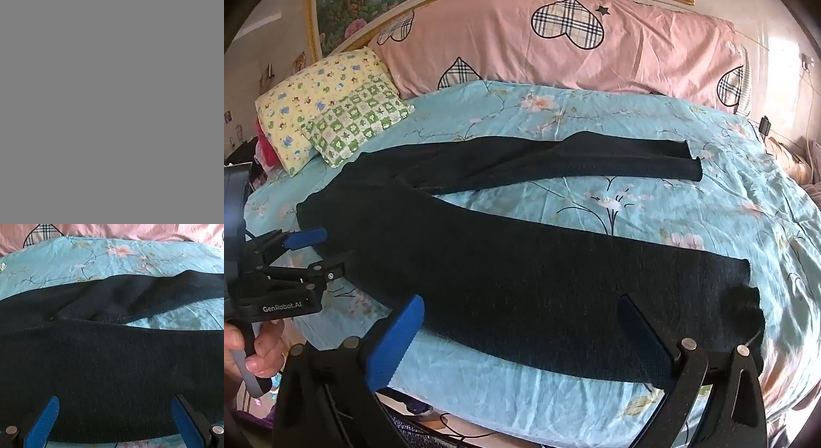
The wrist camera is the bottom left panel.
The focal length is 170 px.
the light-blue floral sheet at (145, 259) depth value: 18.4 in
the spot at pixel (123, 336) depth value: 8.3 in
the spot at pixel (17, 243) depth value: 20.3 in
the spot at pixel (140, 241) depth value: 22.8 in
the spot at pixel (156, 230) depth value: 22.9 in
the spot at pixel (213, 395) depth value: 5.5 in
